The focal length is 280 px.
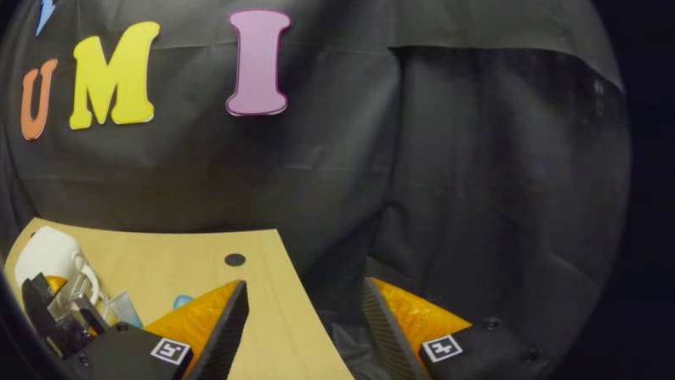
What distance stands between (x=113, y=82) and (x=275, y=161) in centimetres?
54.8

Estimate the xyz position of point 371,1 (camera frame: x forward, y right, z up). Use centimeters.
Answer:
(73.7, 14.0, 71.5)

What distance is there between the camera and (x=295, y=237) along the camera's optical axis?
3.022ft

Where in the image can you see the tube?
(125,309)

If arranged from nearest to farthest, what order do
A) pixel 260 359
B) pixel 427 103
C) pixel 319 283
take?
pixel 260 359 < pixel 427 103 < pixel 319 283

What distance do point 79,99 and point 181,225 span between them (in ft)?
1.78

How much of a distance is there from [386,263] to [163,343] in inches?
40.28

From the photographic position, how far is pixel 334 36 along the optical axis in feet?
2.42

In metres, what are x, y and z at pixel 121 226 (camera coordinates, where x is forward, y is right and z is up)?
(0.658, -0.650, -0.134)

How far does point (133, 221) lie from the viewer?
2.189 ft

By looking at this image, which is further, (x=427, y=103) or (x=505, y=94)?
(x=427, y=103)

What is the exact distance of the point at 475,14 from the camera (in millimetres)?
527

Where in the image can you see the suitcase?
(45, 252)

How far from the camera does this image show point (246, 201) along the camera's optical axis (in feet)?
2.62

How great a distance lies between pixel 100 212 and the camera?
2.010ft

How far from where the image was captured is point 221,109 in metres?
0.67

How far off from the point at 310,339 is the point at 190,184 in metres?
0.56

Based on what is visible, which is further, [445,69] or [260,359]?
[445,69]

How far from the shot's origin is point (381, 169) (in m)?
0.98
